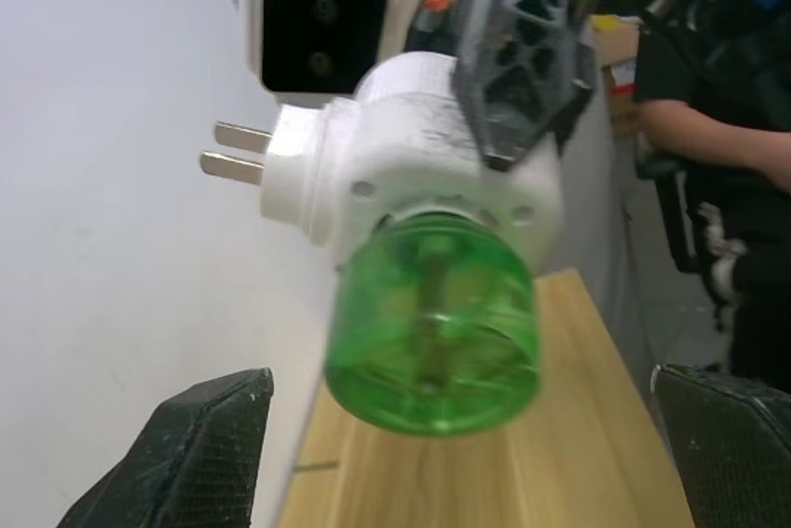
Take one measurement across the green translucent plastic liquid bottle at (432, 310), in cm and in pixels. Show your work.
Real size ≈ 4.5 cm
Edges: (432, 213), (432, 434)
Apparent size = 434 − 213 = 221 px
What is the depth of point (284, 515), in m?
0.452
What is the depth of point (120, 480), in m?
0.065
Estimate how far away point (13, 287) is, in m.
0.276
